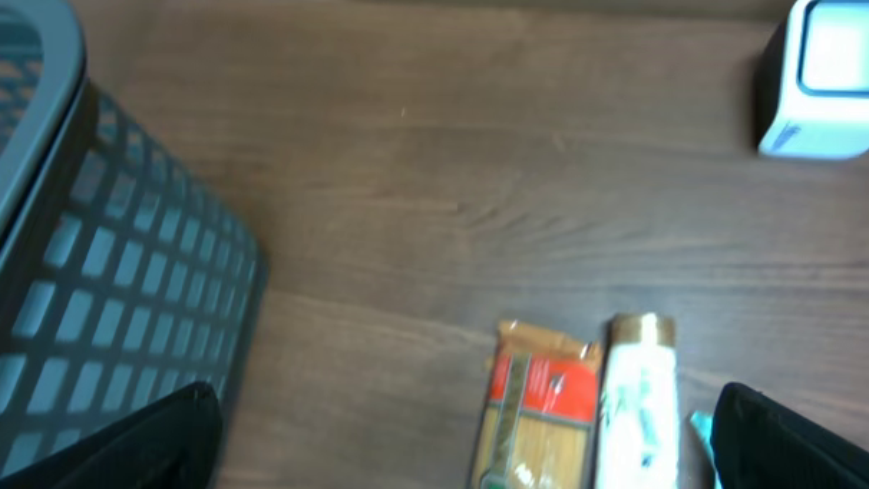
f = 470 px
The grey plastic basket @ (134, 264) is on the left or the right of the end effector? Left
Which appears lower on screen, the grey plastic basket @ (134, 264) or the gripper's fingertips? The gripper's fingertips
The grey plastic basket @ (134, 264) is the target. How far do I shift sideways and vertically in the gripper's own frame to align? Left 200 mm, down 64 mm
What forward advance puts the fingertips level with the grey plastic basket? 179 mm
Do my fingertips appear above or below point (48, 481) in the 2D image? Above
